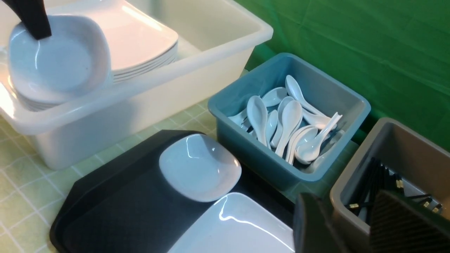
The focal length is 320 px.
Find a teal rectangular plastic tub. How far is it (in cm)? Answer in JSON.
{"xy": [327, 94], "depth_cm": 65.6}
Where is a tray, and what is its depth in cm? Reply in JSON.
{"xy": [125, 214], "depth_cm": 46.1}
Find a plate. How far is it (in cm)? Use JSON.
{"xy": [236, 227], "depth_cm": 47.4}
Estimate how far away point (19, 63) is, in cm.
41.5
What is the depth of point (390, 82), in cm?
61.5
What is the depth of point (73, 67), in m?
0.449
